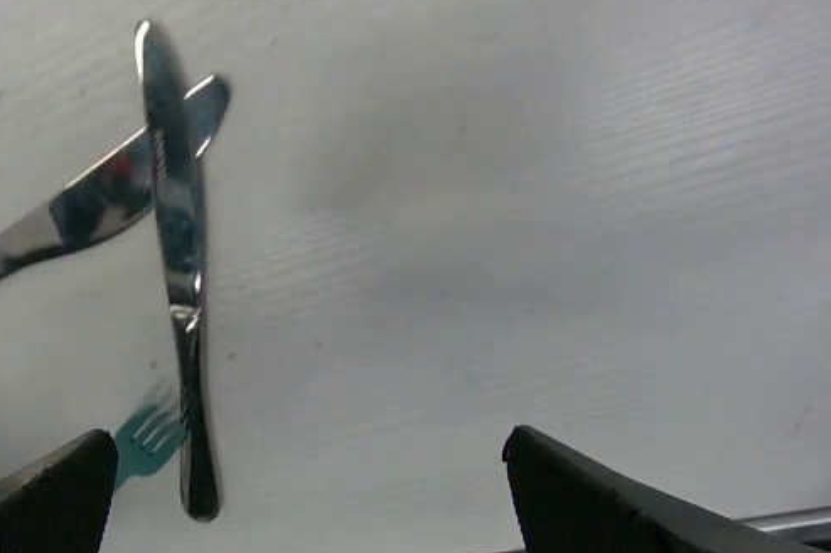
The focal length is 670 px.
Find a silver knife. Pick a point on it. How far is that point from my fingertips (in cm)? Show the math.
Where the fingertips would meet: pixel (312, 432), depth ≈ 14.9 cm
Silver knife: pixel (176, 166), depth ≈ 21.0 cm
Ahead = object depth - fingertip depth = 21.0 - 14.9 = 6.1 cm
Right of the fingertips ≈ -4.4 cm
Down from the fingertips ≈ -7.7 cm
Distance = √(ahead² + right² + down²) = √(6.1² + (-4.4)² + (-7.7)²) = 10.8 cm
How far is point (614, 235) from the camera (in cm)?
19.3
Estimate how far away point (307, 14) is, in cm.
18.4
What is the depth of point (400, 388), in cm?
23.2
